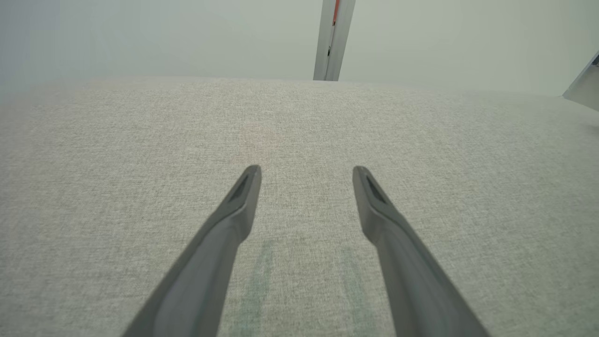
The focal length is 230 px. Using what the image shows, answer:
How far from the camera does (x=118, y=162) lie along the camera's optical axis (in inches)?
6.91

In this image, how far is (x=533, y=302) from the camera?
0.422ft

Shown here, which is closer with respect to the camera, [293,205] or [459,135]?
[293,205]

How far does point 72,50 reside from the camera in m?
0.479

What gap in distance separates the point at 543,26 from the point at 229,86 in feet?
3.123

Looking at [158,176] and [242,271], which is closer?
[242,271]

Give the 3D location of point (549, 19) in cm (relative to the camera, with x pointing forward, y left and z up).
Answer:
(63.5, -74.8, 42.3)

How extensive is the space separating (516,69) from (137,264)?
3.524 ft

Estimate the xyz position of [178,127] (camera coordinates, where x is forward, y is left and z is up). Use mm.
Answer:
(215, 117, 31)

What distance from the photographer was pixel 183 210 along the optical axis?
15.1 centimetres

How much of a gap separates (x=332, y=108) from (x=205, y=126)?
0.144 m

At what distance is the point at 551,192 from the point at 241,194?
27.3 centimetres

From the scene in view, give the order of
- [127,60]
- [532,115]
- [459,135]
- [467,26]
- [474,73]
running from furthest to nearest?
[474,73] → [467,26] → [127,60] → [532,115] → [459,135]

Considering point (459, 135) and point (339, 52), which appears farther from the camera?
point (339, 52)

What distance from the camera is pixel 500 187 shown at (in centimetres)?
19.5

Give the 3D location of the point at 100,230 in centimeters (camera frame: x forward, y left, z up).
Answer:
(13.4, 12.3, -4.4)

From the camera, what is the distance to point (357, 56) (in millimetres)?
622

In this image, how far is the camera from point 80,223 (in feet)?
0.447

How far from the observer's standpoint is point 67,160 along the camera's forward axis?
0.174 meters

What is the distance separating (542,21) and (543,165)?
756 millimetres

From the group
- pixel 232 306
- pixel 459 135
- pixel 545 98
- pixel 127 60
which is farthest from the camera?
pixel 127 60

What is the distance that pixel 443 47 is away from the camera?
0.641 metres
